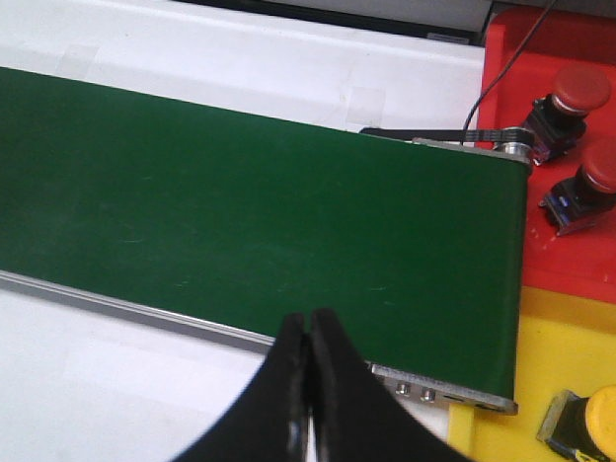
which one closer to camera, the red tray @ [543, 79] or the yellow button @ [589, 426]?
The yellow button
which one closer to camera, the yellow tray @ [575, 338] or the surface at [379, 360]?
The surface at [379, 360]
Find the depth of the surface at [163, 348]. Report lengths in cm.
Around 34.9 centimetres
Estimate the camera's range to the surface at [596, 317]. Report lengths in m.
Around 0.329 metres
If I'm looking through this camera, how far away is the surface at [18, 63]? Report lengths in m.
Around 0.465 metres
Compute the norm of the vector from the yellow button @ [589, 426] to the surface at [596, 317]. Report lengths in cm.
Around 10.2 centimetres
